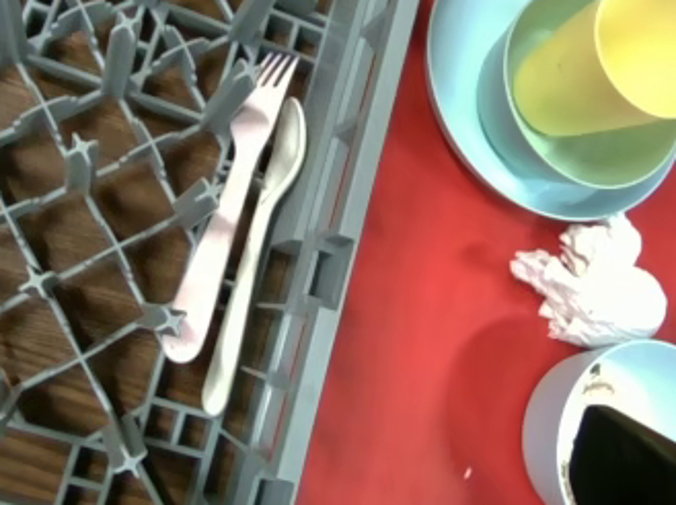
Compared with the jaws, the fork at (220,224) is off to the left.
The along-axis distance from the fingertips to the fork at (220,224) works out to 21.0 centimeters.
In the photo, the plate at (459,29) is found to the right of the gripper.
Projected onto the approach axis, the distance from the fingertips to the bowl at (590,144) comes to 29.4 centimeters.
Along the tool axis, the plate at (459,29) sits beyond the tool tip by 33.0 centimeters.
The lateral move that lines the hand up with the bowl at (590,144) is 19.7 centimeters right.
